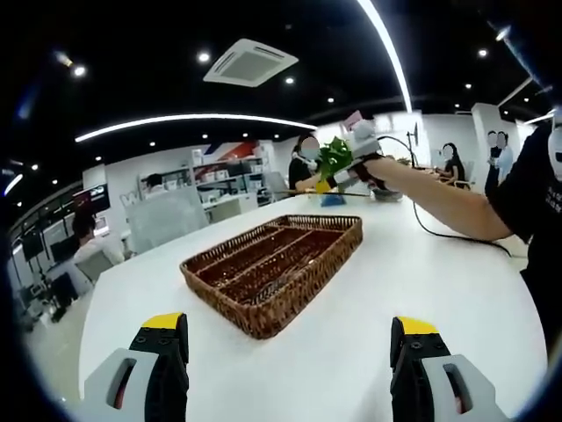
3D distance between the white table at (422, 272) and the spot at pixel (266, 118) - 15.1 ft
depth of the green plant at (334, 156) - 2.4 ft
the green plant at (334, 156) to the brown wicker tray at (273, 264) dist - 1.9 ft
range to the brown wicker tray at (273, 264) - 1.0 ft
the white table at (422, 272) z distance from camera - 0.8 ft
